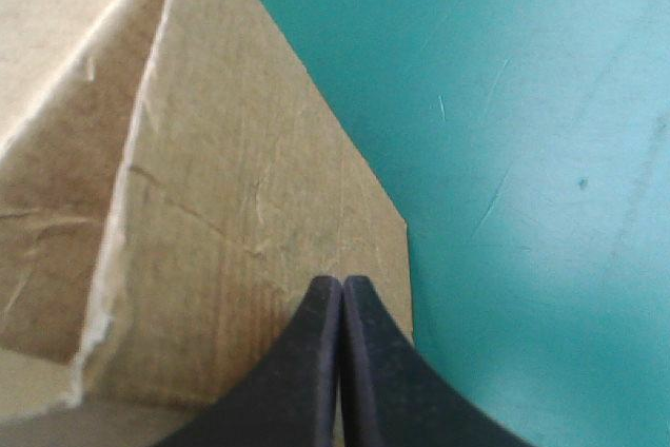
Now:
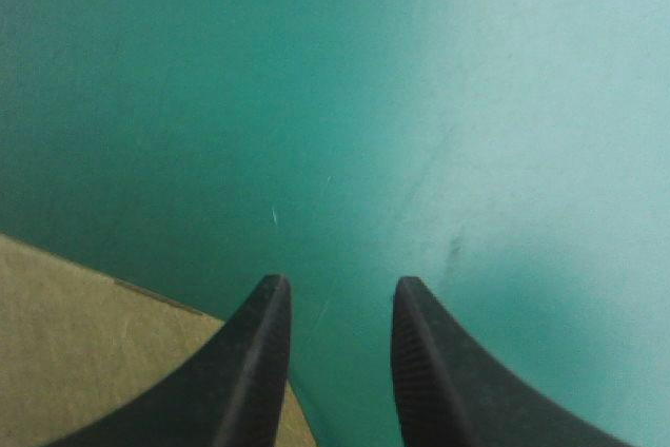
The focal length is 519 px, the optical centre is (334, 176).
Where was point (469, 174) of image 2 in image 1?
out of view
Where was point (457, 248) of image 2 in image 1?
[664, 125]
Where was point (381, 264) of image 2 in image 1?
[567, 147]
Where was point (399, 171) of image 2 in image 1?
[590, 47]
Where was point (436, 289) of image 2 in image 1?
[637, 171]
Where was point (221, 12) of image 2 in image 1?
out of view
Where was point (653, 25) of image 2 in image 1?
out of view
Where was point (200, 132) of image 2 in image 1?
[357, 25]
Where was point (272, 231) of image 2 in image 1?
[436, 119]
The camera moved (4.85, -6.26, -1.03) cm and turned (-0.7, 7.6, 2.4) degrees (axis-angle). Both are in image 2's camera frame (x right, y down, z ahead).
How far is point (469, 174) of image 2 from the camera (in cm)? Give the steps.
Same point in image 1: out of view, so can't triangulate
Estimated depth: about 24.9 cm
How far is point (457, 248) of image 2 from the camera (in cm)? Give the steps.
Same point in image 1: (664, 125)
Lens distortion: small
Corrected for the turn = (664, 125) rotated by (0.7, -7.6, -2.4) degrees = (572, 111)
Parallax in y = 111 - 248 = -137 px
Pixels from centre = 111 - 176 = -65 px
Depth = (focal length * move down - pixels from centre * move ahead) / parallax = (519 * (-6.26) - (-65) * (-1.03)) / (-137) = (-3248.94 - 66.95) / (-137) = -3315.89 / (-137) = 24.2 cm
